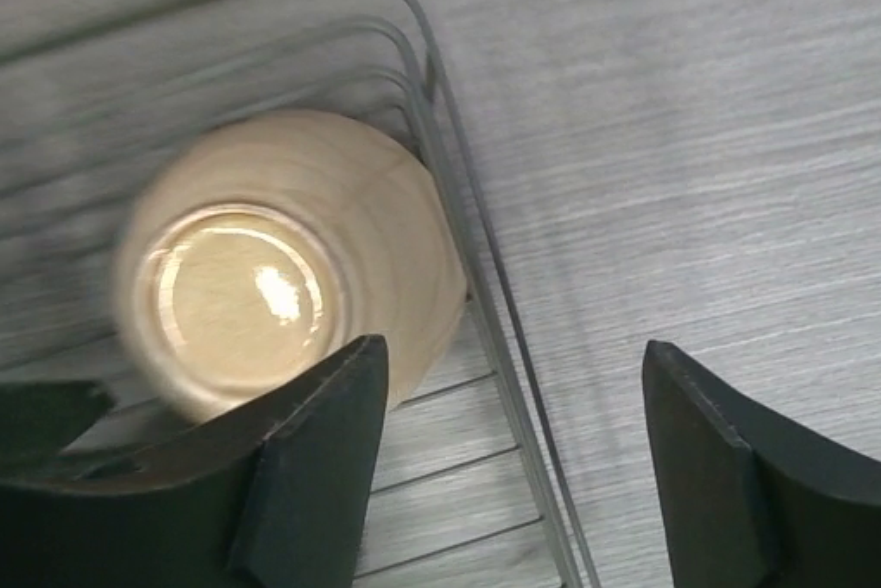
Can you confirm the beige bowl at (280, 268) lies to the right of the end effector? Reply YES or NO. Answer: NO
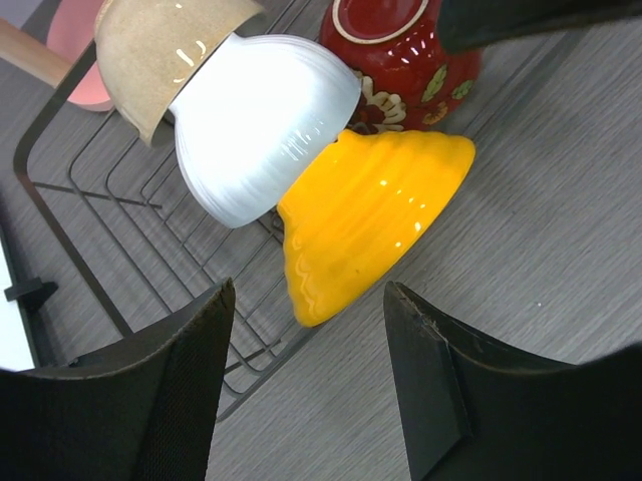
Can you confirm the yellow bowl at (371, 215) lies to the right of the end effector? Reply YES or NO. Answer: YES
